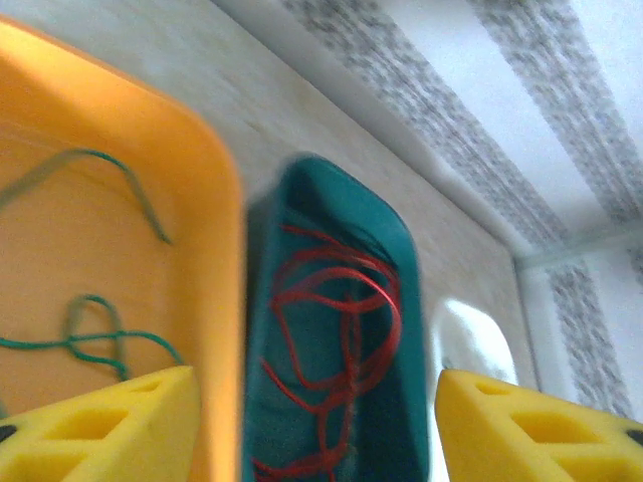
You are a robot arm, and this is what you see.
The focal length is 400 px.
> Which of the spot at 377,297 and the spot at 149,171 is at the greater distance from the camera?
the spot at 377,297
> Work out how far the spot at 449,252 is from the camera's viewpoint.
566 mm
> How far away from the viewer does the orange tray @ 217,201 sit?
233 mm
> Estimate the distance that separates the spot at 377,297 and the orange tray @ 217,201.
180 mm
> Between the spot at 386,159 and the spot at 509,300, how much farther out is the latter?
162 mm
